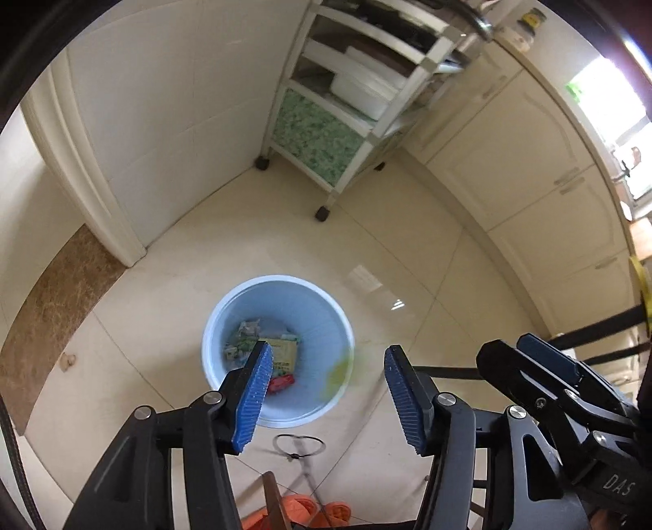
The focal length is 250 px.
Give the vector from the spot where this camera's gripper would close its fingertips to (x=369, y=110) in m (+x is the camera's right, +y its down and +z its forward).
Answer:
(0.087, -0.410, 0.332)

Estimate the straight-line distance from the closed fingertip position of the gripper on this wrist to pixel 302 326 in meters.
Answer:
0.42

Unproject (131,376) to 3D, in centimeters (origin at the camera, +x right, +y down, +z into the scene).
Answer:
(-50.0, 23.4, 47.3)

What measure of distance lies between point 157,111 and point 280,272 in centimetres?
50.8

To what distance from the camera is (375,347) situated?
0.73 m

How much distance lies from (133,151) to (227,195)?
393mm

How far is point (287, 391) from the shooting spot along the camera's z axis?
52.5 cm

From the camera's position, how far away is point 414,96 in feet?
1.30

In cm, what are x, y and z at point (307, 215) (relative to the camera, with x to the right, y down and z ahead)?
(-6.7, -21.0, 77.2)

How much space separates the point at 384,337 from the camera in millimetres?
750

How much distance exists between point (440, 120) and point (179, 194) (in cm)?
91.3

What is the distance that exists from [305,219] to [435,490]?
2.522 feet

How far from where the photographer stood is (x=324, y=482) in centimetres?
56.2

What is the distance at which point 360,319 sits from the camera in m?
0.74

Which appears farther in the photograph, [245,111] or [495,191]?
[495,191]

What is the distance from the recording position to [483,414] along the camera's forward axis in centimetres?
6.8

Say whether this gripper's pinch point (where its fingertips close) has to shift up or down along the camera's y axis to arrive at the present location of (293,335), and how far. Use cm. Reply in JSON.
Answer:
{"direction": "down", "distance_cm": 8.5}

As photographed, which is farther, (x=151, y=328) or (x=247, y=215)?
(x=247, y=215)

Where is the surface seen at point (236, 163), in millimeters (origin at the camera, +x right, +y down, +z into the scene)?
(-273, -353, 663)

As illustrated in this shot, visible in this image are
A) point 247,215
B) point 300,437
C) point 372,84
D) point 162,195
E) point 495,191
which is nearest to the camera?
point 372,84

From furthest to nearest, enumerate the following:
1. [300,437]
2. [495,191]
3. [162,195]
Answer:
[495,191]
[300,437]
[162,195]

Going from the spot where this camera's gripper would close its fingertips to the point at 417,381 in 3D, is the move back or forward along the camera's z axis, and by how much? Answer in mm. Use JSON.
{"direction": "back", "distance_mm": 44}

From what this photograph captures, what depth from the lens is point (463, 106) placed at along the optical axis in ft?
2.17

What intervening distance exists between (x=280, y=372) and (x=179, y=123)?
56.8cm

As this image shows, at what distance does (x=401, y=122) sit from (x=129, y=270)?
2.765 feet

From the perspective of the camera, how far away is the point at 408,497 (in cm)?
61.7
